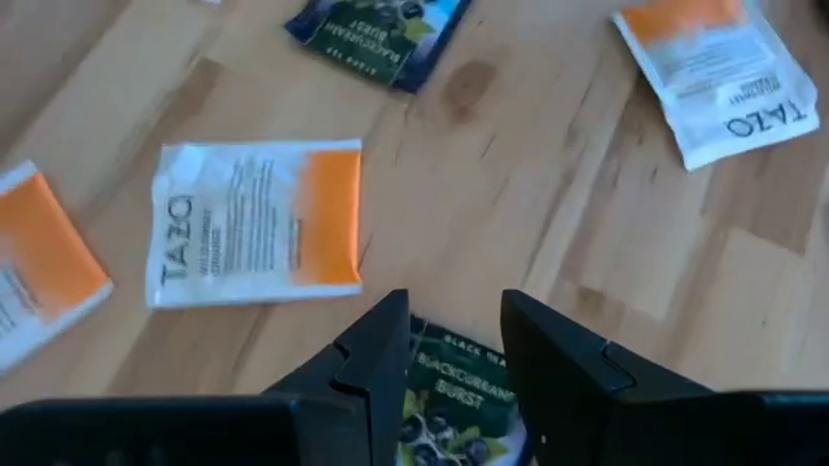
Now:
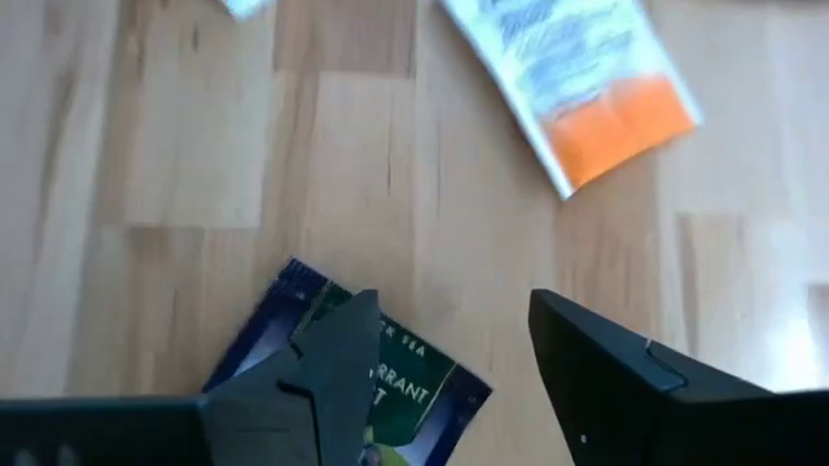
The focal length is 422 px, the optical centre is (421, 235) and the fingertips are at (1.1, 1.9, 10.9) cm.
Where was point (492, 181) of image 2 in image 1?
out of view
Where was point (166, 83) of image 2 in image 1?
[628, 198]
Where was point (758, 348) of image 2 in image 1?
out of view
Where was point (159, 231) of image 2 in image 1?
[598, 295]
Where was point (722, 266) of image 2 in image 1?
out of view
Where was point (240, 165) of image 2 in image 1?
[662, 271]
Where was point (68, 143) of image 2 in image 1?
[558, 218]
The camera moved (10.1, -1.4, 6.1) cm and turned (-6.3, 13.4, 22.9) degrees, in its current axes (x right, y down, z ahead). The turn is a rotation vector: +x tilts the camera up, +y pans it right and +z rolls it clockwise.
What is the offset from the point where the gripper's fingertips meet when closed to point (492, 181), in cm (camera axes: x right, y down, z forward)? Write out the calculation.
In image 1: out of view, so can't triangulate
Depth ~ 13.0 cm
Right of the camera = (x - centre x) * depth / focal length = (492 - 421) * 13.0 / 422 = 2.2 cm
Down from the camera = (y - centre y) * depth / focal length = (181 - 235) * 13.0 / 422 = -1.7 cm
Offset = (right, down, depth) - fingertips = (2.2, -1.7, 13.0) - (1.1, 1.9, 10.9) = (1.1, -3.6, 2.1) cm
Would the fingertips close on that exact spot? no
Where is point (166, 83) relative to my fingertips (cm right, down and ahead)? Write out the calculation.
In image 1: (628, 198)
Lens distortion: small
With the camera's turn undone = (628, 198) rotated by (6.3, -13.4, -22.9) degrees = (485, 101)
Shift in x = 485 - 166 = 319 px
Pixels from centre = 485 - 421 = 64 px
Depth = (focal length * move right - pixels from centre * move ahead) / shift = (422 * 10.1 - 64 * 6.1) / 319 = (4262.2 - 390.4) / 319 = 3871.8 / 319 = 12.1 cm
Right of the camera = (x - centre x) * depth / focal length = (166 - 421) * 12.1 / 422 = -7.3 cm
Down from the camera = (y - centre y) * depth / focal length = (83 - 235) * 12.1 / 422 = -4.4 cm
Offset = (right, down, depth) - fingertips = (-7.3, -4.4, 12.1) - (1.1, 1.9, 10.9) = (-8.4, -6.3, 1.2) cm
Would the fingertips close on that exact spot? no
